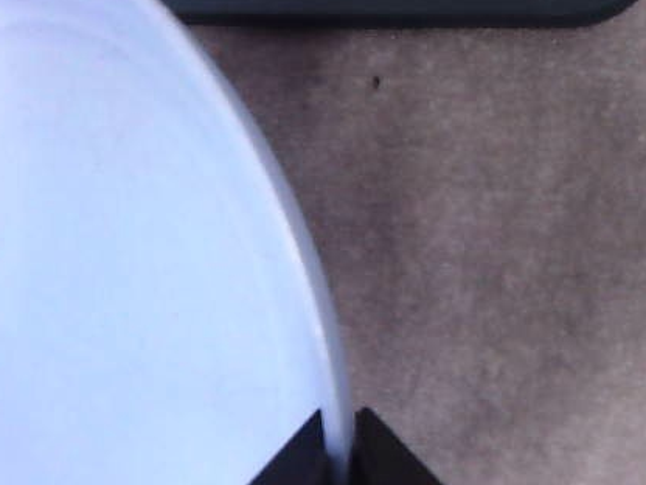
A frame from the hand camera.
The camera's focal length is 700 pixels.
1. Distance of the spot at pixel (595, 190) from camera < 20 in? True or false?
True.
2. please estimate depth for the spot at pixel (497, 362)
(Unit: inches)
Estimated at 8.4 in.
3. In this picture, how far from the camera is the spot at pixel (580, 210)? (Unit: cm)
21.0 cm, roughly.
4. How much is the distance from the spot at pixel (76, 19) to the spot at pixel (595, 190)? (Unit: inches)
Roughly 5.9 in in a straight line.
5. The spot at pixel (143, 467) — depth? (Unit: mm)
Roughly 167 mm from the viewpoint.
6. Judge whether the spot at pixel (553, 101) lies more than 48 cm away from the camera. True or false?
False.
